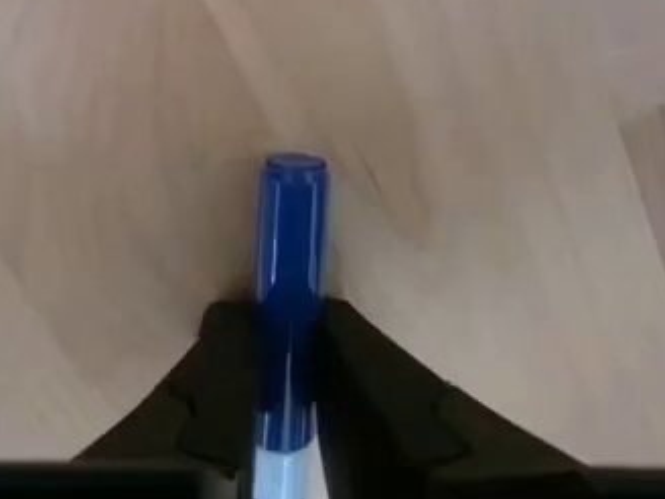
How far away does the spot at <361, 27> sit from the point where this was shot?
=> approx. 0.082 meters
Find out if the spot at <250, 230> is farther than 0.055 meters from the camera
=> yes
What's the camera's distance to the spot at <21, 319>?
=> approx. 0.088 meters
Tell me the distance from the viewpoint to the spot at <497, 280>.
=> approx. 0.100 meters
